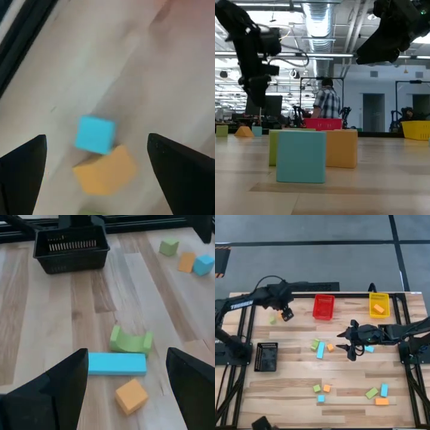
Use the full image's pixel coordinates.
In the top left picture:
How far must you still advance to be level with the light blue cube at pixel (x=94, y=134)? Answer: 5.7 cm
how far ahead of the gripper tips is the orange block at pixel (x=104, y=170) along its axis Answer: 4.7 cm
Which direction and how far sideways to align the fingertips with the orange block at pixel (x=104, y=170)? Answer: 1.2 cm right
